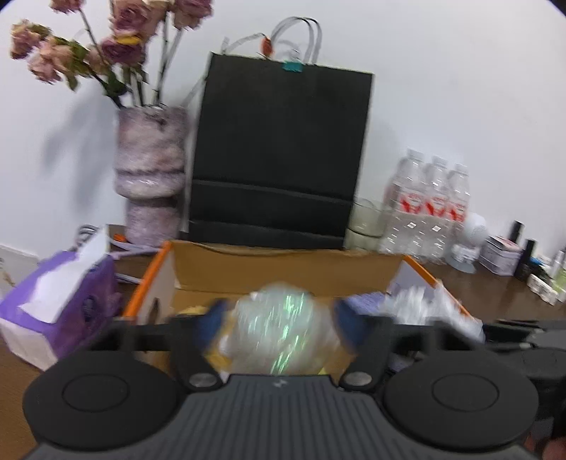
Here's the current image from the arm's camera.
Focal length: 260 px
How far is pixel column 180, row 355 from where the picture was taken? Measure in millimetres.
69 mm
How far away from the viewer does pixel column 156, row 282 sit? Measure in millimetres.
239 mm
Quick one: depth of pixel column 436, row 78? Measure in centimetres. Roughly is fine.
41 cm
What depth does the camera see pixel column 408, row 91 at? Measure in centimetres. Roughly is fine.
42 cm
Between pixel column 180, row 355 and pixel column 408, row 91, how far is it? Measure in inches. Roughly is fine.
22 in
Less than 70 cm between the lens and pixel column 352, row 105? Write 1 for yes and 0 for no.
1
